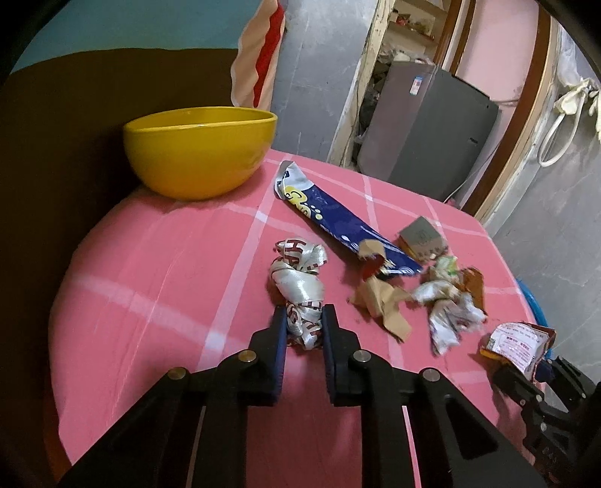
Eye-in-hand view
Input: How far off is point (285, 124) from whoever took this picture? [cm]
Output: 55.4 centimeters
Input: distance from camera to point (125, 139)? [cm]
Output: 11.6 centimeters
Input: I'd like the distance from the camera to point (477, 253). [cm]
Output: 23.0 centimeters
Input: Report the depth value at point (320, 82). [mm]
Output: 463 millimeters
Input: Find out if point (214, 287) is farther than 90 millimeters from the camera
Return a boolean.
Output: True
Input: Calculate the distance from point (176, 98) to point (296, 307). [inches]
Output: 8.9 inches
